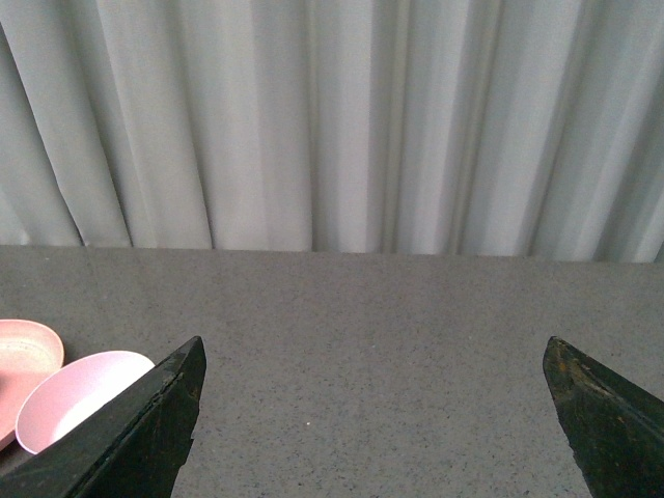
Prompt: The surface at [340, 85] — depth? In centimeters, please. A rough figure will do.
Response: Somewhere near 59 centimeters.

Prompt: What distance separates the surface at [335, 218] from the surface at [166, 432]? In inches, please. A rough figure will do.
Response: 25 inches or so.

